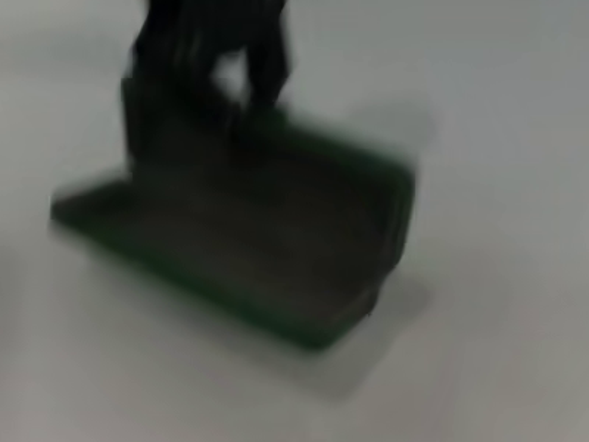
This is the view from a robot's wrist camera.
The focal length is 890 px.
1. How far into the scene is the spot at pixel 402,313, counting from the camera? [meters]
0.497 m.
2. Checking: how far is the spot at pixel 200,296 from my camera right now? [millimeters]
449 mm.
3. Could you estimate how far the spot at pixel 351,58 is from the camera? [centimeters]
67.0 cm.
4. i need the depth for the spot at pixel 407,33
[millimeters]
706 mm.
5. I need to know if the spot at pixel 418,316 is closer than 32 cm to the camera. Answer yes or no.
No.
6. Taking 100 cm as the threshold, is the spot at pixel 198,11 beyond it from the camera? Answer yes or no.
No.
